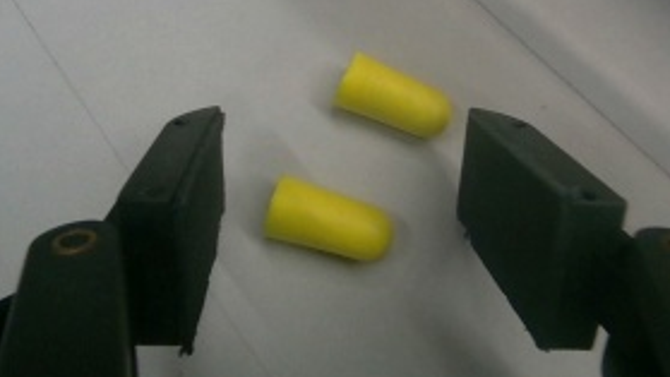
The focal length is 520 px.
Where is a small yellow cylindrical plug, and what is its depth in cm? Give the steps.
Position in the image: (320, 219)
Edges: (269, 204), (390, 235)
Size in the image = √((390 − 269)² + (235 − 204)²) = 125 px
Real size ≈ 2.4 cm
Distance from the camera = focal length × real size ÷ size in the image = 520 × 2.4 ÷ 125 = 10.0 cm
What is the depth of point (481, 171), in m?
0.086
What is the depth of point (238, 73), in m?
0.124
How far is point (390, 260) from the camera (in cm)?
10.7
